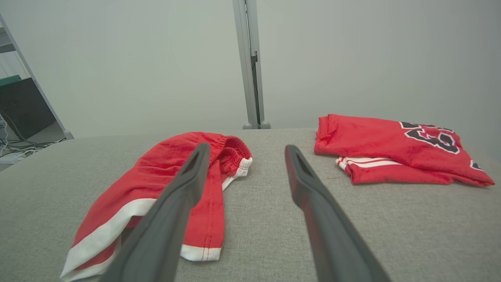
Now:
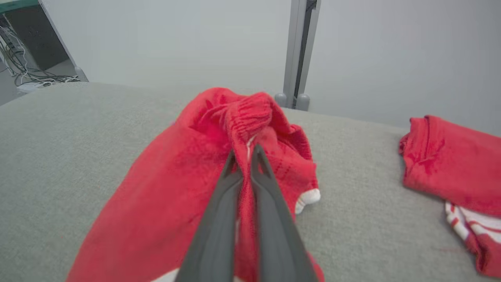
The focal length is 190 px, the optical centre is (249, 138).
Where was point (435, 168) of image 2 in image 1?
[332, 140]
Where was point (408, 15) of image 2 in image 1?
[318, 57]
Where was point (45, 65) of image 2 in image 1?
[26, 135]
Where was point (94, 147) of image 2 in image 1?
[113, 171]
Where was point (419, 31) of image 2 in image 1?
[328, 65]
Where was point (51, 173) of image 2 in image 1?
[85, 190]
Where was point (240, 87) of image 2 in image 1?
[214, 125]
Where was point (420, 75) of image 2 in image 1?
[340, 93]
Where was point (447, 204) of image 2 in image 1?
[340, 158]
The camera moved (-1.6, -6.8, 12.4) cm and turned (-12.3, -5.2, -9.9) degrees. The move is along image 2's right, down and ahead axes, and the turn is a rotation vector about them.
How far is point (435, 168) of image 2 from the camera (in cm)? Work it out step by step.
In image 1: (332, 140)
Lens distortion: too large to triangulate
Depth by eye ≈ 19.0 cm
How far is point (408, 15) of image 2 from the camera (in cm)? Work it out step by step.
In image 1: (318, 57)
Lens distortion: too large to triangulate
Depth by eye ≈ 38.3 cm
